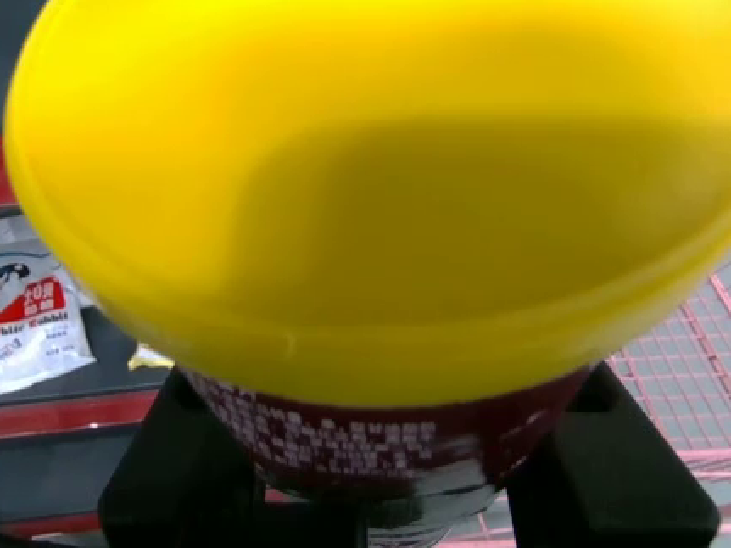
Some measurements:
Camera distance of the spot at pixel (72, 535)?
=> Looks like 91.4 centimetres.
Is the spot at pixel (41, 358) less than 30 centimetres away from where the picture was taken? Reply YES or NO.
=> NO
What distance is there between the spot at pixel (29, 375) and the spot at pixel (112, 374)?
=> Best guess: 8.9 centimetres.
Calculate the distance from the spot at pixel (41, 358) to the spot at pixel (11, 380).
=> Approximately 3.9 centimetres.
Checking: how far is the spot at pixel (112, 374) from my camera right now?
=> Depth: 63.9 centimetres.
